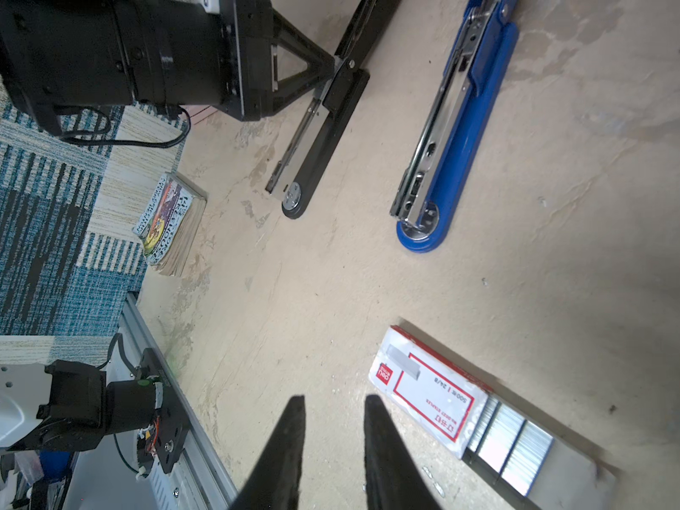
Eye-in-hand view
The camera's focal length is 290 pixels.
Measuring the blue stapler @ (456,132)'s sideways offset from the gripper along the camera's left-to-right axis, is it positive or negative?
positive

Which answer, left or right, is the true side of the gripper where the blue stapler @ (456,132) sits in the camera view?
right

